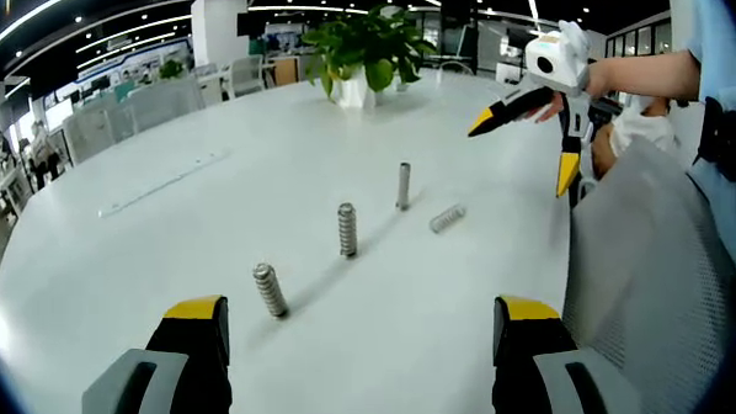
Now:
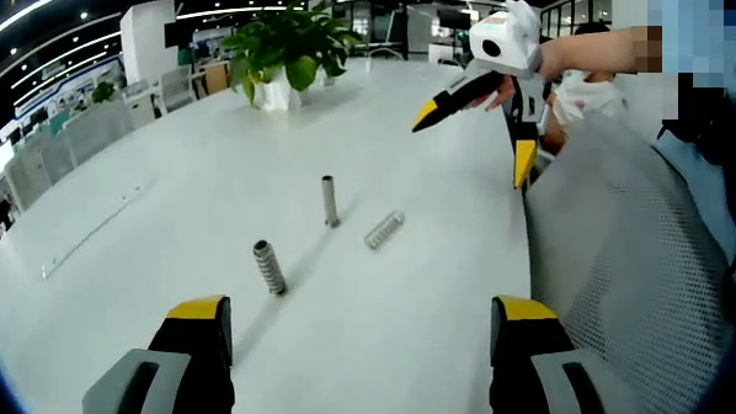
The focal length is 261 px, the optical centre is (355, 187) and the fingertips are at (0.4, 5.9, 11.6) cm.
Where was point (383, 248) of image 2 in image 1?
[444, 234]
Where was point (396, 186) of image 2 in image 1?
[461, 184]
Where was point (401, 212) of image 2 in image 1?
[464, 206]
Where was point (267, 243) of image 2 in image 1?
[352, 206]
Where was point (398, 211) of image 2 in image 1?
[460, 204]
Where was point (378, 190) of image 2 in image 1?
[444, 185]
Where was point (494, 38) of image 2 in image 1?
[548, 56]
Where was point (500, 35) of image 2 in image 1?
[553, 53]
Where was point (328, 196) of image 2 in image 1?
[402, 181]
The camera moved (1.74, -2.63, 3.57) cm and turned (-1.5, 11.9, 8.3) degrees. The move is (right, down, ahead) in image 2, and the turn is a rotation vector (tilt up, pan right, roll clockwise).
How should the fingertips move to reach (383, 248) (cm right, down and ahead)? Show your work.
In image 1: (444, 234)
Lens distortion: small
With the camera's turn undone = (444, 234) rotated by (1.5, -11.9, -8.3) degrees = (392, 216)
Disparity in y = 216 − 248 = -32 px
Pixels from centre = 216 − 187 = 29 px
Depth = (focal length × move down − pixels from centre × move ahead) ÷ disparity = (261 × (-2.63) − 29 × 3.57) ÷ (-32) = (-686.43 − 103.53) ÷ (-32) = -789.96 ÷ (-32) = 24.7 cm
Right of the camera = (x − centre x) × depth ÷ focal length = (383 − 355) × 24.7 ÷ 261 = 2.6 cm
Down from the camera = (y − centre y) × depth ÷ focal length = (248 − 187) × 24.7 ÷ 261 = 5.8 cm
Offset = (right, down, depth) − fingertips = (2.6, 5.8, 24.7) − (0.4, 5.9, 11.6) = (2.2, -0.1, 13.1) cm
Between the fingers? no
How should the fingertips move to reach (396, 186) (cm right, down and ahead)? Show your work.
In image 1: (461, 184)
Lens distortion: too large to triangulate
Depth by eye ≈ 33.8 cm
Right of the camera ≈ 5.5 cm
Down from the camera ≈ -0.1 cm
Offset = (right, down, depth) − fingertips = (5.5, -0.1, 33.8) − (0.4, 5.9, 11.6) = (5.1, -6.0, 22.2) cm
Between the fingers? no
